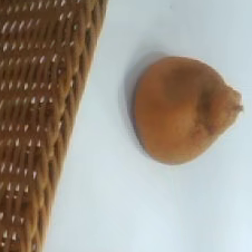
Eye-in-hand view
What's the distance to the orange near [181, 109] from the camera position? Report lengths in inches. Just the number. 17.2
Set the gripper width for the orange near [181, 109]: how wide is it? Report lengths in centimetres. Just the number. 8.3
